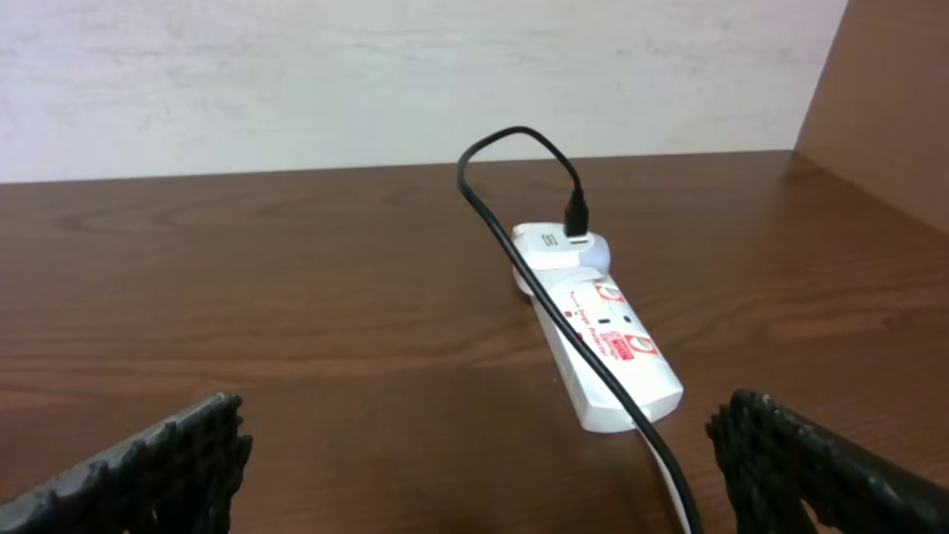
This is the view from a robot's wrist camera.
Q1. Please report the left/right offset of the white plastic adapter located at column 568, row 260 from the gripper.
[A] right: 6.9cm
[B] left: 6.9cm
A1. A

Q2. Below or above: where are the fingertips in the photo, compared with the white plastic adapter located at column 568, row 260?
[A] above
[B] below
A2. B

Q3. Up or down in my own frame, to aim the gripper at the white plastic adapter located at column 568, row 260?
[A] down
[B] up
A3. A

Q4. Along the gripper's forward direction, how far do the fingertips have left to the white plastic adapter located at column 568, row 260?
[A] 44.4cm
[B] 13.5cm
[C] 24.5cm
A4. C

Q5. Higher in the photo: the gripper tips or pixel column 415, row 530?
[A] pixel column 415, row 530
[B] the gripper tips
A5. B

